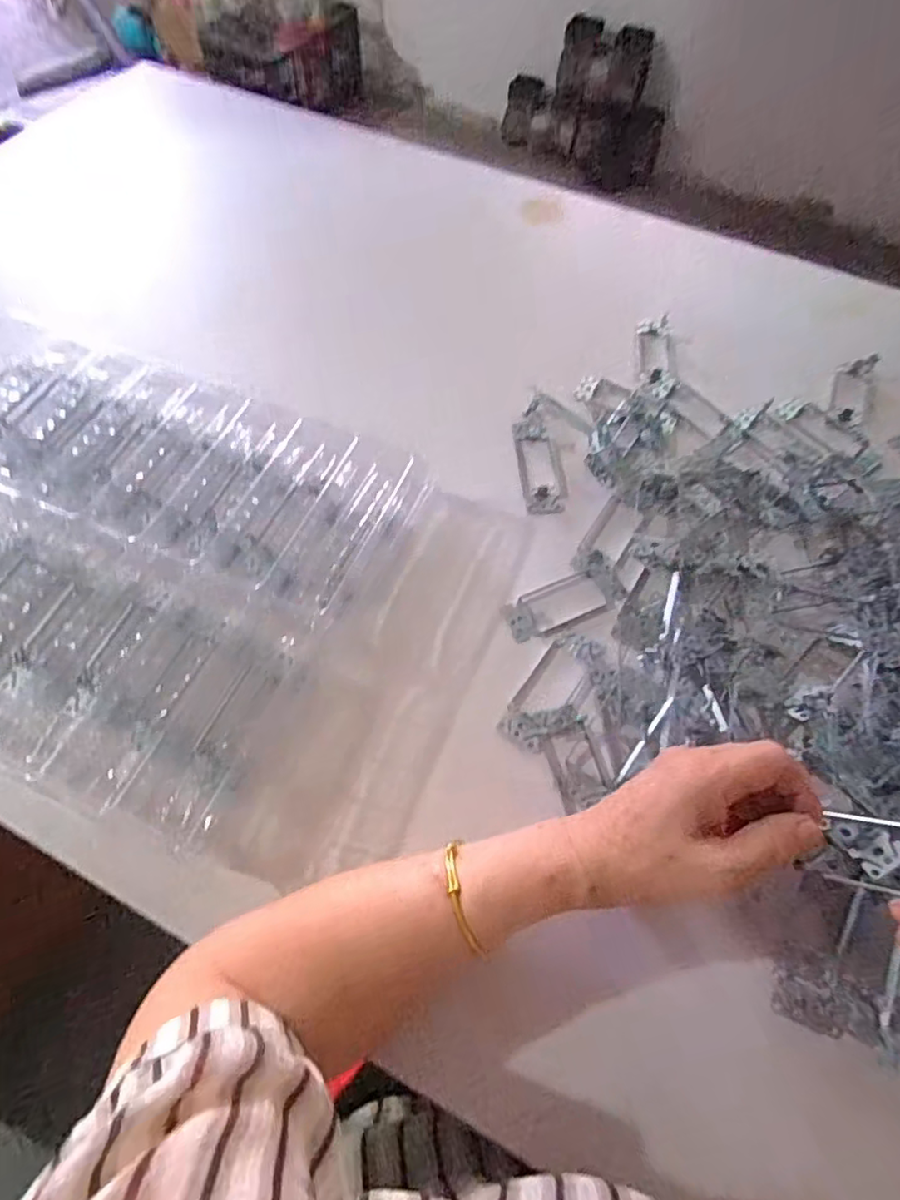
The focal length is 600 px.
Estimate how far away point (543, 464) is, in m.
0.560
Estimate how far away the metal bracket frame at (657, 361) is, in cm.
64.1
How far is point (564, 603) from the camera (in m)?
0.502
